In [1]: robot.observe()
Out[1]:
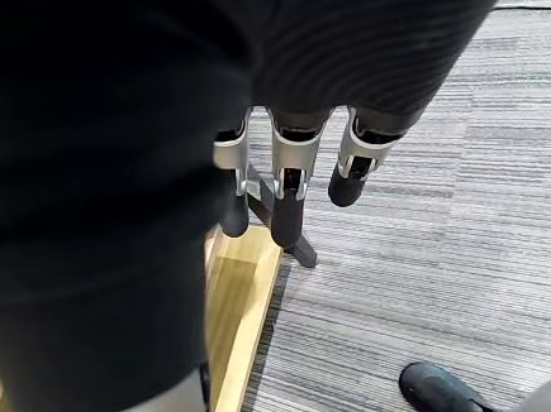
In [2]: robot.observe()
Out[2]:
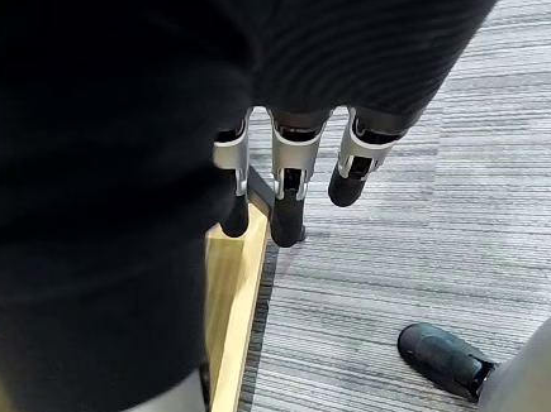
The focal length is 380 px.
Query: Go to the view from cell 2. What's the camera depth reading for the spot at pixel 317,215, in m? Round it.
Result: 0.62 m
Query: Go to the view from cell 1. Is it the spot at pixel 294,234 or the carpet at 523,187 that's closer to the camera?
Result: The spot at pixel 294,234
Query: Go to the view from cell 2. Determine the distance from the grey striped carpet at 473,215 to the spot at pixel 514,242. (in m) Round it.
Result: 0.06 m
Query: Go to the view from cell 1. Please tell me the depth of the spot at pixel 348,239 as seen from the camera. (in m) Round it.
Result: 0.62 m
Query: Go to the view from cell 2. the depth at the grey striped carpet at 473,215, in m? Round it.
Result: 0.54 m
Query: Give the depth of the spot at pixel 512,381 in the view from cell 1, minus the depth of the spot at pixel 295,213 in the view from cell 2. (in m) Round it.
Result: 0.31 m
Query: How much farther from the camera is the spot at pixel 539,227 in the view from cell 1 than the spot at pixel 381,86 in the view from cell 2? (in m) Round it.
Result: 0.46 m
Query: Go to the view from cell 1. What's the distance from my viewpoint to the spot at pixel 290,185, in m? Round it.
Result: 0.15 m
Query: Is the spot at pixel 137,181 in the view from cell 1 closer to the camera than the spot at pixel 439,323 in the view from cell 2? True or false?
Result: True
